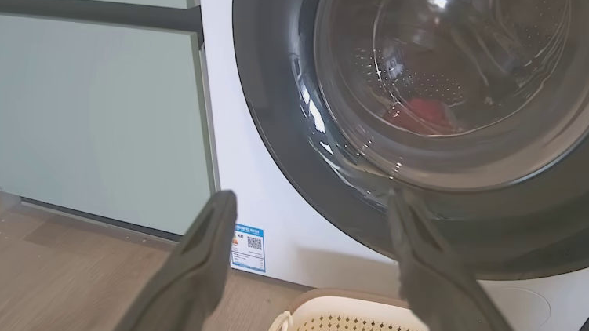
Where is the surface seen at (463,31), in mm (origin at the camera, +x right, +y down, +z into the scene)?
(189, -150, 417)

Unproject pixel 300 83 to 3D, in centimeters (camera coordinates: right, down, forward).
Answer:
(0.8, -10.6, 49.8)

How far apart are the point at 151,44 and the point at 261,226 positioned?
0.332 meters

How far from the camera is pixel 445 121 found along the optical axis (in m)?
0.479

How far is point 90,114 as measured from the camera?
0.660 meters

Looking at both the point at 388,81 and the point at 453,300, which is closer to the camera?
the point at 453,300

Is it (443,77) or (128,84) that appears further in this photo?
(128,84)

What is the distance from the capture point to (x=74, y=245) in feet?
2.972

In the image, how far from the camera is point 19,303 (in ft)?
2.554

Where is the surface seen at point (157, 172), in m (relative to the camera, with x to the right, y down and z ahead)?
(-0.237, 0.012, 0.690)

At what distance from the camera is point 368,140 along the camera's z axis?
0.521 meters

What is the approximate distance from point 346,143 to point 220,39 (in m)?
0.211

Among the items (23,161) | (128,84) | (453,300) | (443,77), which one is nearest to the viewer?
(453,300)

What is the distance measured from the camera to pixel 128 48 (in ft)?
1.823

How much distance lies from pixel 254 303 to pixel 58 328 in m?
0.356

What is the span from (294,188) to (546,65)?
0.368 meters

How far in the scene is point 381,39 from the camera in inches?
17.89

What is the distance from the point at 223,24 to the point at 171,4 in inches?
2.86

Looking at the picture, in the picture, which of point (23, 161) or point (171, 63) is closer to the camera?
point (171, 63)

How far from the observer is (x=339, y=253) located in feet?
2.117

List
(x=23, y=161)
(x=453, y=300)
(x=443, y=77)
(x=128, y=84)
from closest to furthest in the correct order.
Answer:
(x=453, y=300)
(x=443, y=77)
(x=128, y=84)
(x=23, y=161)

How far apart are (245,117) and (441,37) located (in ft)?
0.913

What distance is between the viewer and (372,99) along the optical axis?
1.631ft
